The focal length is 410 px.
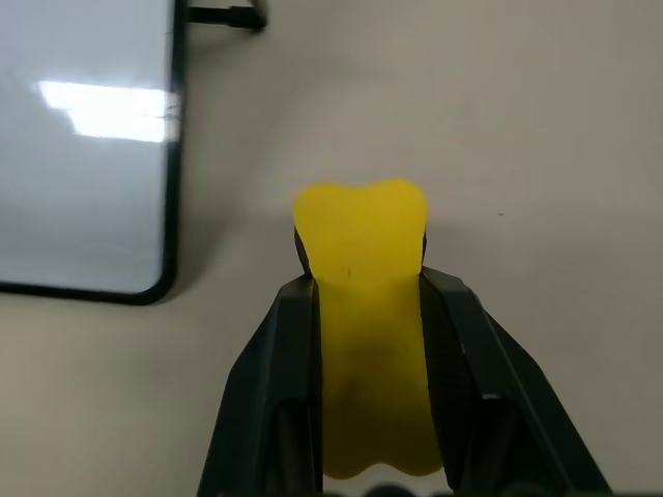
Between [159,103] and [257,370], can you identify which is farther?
[159,103]

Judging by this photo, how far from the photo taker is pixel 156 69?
0.112 m

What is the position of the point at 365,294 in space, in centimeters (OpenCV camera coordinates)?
(0.9, 1.0, 9.1)

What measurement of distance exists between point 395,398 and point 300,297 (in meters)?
0.030

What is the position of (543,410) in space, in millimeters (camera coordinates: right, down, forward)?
(33, 24, 61)

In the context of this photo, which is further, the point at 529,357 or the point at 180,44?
the point at 180,44

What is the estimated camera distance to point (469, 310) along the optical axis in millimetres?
75

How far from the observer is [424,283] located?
9.0 cm

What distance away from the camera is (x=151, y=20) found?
4.32 inches

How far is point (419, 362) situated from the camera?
0.285ft

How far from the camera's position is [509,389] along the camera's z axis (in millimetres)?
61

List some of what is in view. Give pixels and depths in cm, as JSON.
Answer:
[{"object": "small yellow oblong eraser", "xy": [364, 270], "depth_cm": 9.3}]

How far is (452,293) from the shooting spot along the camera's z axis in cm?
7.9

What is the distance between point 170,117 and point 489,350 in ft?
0.328

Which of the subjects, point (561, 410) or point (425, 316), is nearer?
point (561, 410)

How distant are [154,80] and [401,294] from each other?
8.8 centimetres

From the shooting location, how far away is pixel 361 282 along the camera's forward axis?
0.302ft
